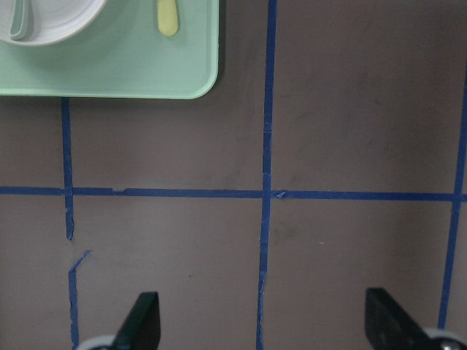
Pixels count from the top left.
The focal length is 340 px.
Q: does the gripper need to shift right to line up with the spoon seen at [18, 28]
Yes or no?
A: No.
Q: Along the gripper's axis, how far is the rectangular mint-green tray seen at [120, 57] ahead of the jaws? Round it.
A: Approx. 25 cm.
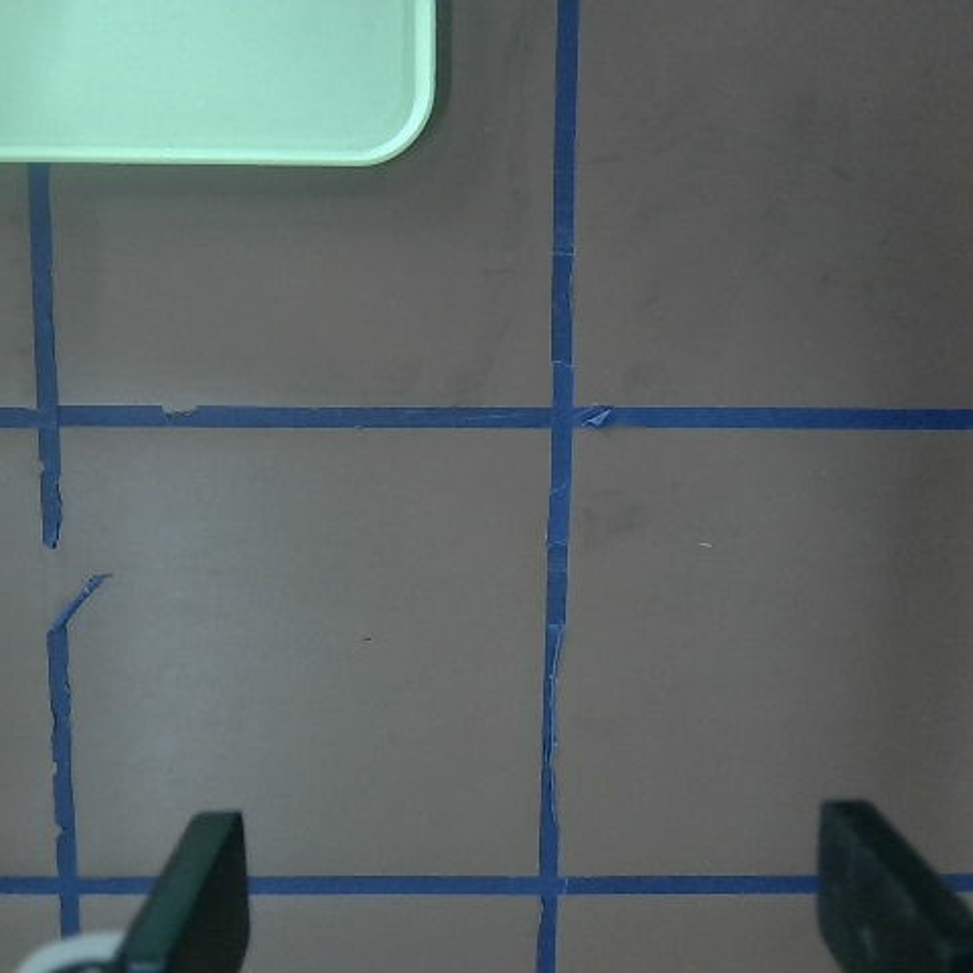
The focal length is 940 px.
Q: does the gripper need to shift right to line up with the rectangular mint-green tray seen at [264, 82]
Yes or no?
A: No.
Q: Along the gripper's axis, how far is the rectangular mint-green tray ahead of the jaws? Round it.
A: Approx. 28 cm.
